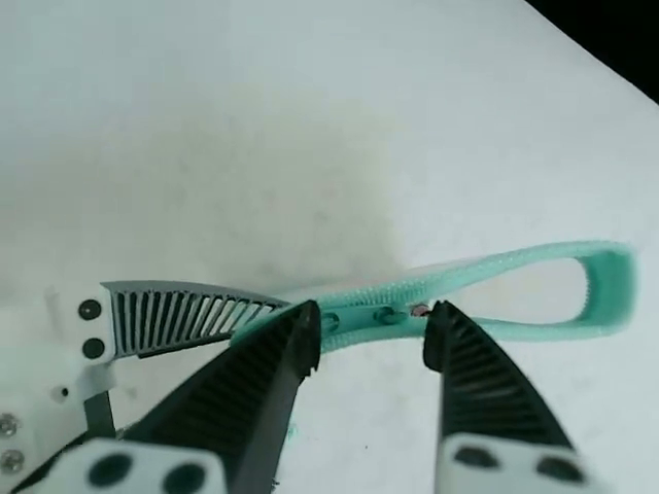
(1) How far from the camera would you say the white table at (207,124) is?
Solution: 33.5 cm
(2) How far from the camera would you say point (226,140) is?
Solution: 33.4 cm
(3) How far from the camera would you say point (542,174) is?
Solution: 35.7 cm
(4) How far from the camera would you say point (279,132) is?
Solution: 34.0 cm
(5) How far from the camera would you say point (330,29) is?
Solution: 36.0 cm
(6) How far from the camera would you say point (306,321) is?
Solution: 13.0 cm
